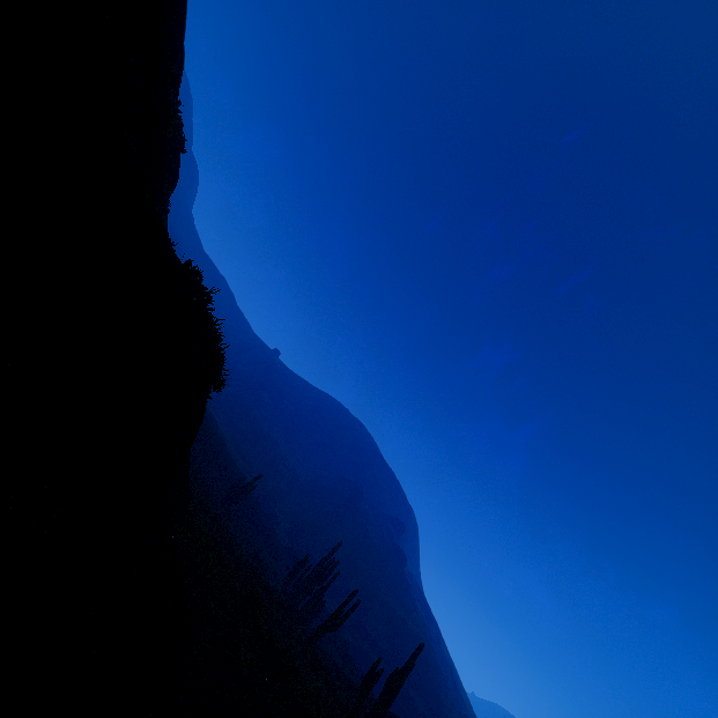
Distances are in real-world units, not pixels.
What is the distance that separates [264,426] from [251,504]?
3671 cm

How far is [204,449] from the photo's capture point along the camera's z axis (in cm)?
3658

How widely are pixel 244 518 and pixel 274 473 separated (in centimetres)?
2755

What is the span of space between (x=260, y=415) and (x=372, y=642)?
4573 centimetres

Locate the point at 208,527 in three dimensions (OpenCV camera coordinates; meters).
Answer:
(-7.08, 7.97, 17.60)

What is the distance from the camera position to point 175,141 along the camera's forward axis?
12948 millimetres

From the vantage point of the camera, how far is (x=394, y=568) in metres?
67.5

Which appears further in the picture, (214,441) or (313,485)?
(313,485)

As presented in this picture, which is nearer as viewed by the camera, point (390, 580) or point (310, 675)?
point (310, 675)

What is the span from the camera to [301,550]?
5389cm

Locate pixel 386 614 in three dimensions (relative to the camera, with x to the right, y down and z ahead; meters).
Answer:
(4.00, 36.74, 53.50)

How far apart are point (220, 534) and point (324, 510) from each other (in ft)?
167

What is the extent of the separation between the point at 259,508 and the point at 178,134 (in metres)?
40.4

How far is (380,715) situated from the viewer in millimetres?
14834

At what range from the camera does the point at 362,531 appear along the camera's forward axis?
6877 cm

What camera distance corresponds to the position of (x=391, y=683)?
14.8 m

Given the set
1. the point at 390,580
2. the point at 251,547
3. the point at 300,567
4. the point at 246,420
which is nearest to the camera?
the point at 300,567

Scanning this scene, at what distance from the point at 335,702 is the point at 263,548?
24.9 m

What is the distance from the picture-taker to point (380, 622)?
171 ft

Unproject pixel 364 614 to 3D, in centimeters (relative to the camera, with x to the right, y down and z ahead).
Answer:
(82, 3577, 5212)

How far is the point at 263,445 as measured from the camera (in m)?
69.2

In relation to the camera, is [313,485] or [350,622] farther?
[313,485]

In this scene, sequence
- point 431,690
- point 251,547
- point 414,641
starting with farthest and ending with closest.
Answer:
point 414,641
point 431,690
point 251,547
